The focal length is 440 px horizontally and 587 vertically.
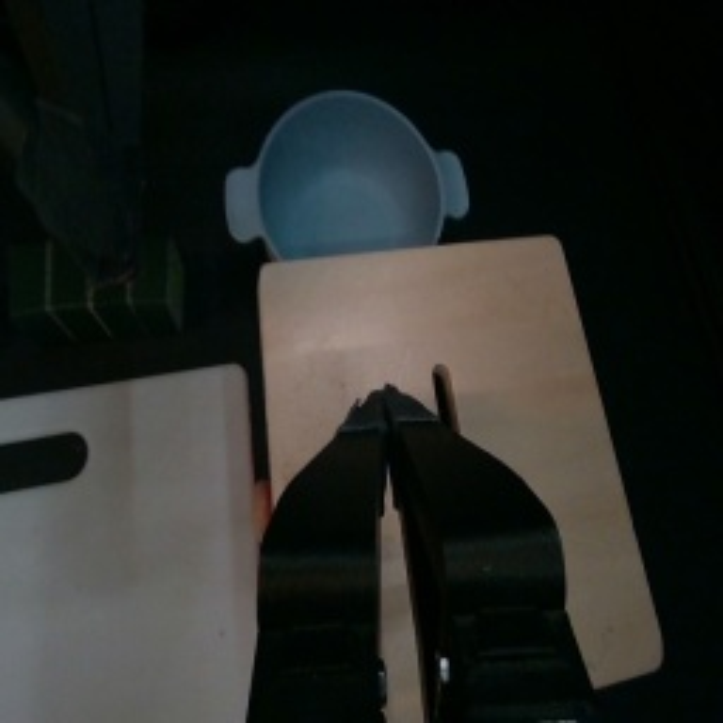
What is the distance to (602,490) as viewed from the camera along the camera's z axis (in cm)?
20.0

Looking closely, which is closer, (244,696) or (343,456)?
(343,456)

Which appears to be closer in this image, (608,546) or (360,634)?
(360,634)

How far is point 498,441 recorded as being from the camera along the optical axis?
0.203m

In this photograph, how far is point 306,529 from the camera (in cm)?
7.6

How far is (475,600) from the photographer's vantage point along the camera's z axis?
0.071m

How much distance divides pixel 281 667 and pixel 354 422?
0.171 feet

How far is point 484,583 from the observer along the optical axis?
7.1 centimetres

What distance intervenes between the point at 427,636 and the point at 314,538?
0.045 metres

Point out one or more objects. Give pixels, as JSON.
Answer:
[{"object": "wooden box", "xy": [478, 368]}, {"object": "blue-grey bowl", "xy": [345, 176]}]

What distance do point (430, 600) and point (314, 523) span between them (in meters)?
0.043

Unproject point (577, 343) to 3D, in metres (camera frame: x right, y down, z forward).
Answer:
(0.111, -0.007, 0.223)

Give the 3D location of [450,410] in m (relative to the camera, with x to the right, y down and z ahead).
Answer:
(0.043, 0.017, 0.207)

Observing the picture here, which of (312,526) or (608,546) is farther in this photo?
(608,546)

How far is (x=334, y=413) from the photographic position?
7.83 inches

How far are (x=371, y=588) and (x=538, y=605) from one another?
0.089 feet

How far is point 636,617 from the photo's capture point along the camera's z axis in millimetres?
184

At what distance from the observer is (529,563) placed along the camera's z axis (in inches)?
2.80
